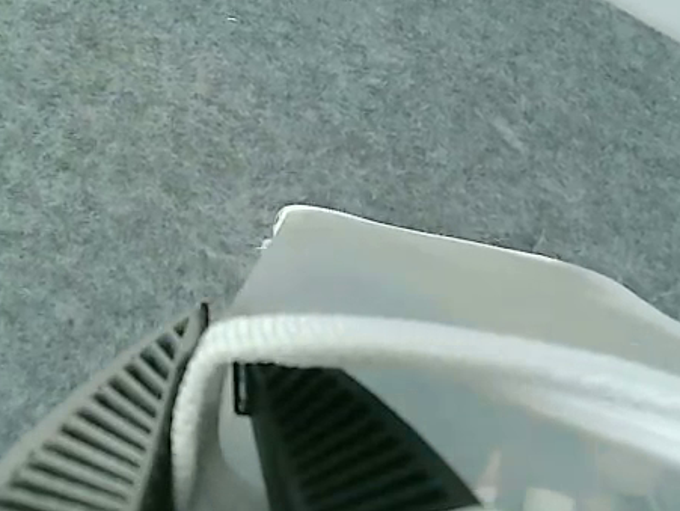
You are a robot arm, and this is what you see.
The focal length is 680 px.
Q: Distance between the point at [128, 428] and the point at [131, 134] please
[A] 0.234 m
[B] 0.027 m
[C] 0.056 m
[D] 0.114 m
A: A
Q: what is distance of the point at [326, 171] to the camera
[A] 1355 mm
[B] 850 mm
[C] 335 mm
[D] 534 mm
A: C
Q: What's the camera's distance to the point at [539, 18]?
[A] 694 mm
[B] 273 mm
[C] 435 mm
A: C
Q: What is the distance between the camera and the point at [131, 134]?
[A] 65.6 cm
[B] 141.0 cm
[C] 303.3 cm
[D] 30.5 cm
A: D
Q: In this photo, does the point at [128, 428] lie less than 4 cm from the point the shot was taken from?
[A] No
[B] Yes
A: A
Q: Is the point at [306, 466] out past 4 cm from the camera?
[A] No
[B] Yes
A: B
